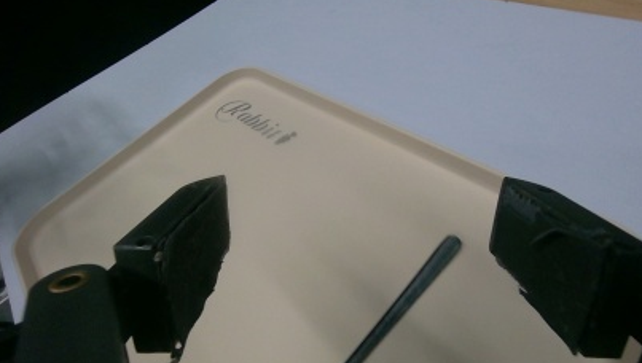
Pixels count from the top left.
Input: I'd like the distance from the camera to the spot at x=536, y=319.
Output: The spot at x=536, y=319 is at a depth of 0.169 meters.
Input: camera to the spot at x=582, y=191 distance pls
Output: The spot at x=582, y=191 appears at a camera distance of 0.204 meters.
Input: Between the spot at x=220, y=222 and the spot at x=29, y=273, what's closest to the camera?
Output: For the spot at x=220, y=222 versus the spot at x=29, y=273, closer to the camera is the spot at x=220, y=222.
